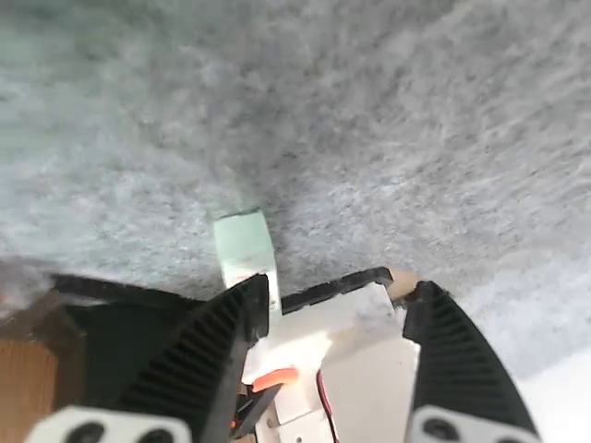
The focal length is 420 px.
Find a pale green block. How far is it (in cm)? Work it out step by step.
Position in the image: (245, 249)
Endpoints: (221, 269), (274, 260)
Size in pixels = √((274 - 221)² + (269 - 260)²) = 54 px
Physical size ≈ 1.7 cm
Depth = focal length · physical size / size in pixels = 420 · 1.7 / 54 = 13.2 cm
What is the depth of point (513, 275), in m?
0.23
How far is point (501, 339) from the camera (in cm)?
34.1
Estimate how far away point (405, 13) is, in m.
0.09
